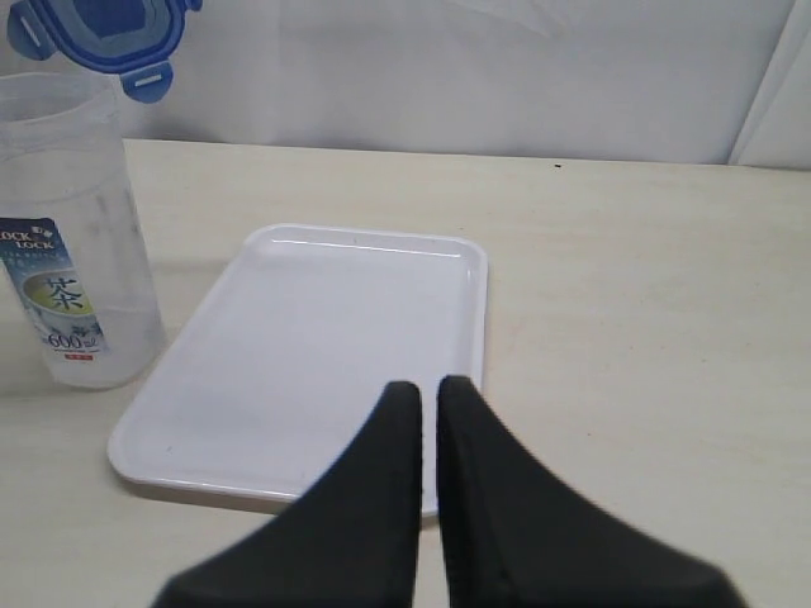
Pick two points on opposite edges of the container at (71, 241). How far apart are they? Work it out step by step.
Real span: about 18.0 cm
Opposite edges: (35, 74), (101, 387)
Apparent span = sqrt((101 - 35)^2 + (387 - 74)^2) = 320 px
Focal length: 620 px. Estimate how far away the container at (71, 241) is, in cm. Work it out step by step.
Distance = focal length * real span / apparent span = 620 * 18.0 / 320 = 34.9 cm
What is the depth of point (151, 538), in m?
0.301
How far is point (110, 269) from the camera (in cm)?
34.9
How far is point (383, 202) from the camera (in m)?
0.607
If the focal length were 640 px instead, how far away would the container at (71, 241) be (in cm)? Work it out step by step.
Distance = focal length * real span / apparent span = 640 * 18.0 / 320 = 36.0 cm
